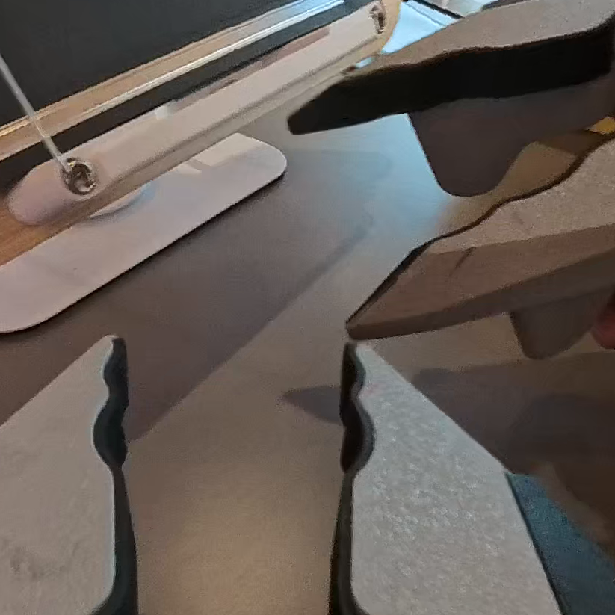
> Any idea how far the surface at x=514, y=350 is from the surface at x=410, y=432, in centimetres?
Best guess: 19.1 cm.
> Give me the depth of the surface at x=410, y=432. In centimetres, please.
Roughly 10.1 cm.
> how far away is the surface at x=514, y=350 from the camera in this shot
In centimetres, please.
27.8 cm or so.
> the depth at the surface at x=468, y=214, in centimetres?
36.7 cm or so.
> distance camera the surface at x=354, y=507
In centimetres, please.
Roughly 8.3 cm from the viewpoint.
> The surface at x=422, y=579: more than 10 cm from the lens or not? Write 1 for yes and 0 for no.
0
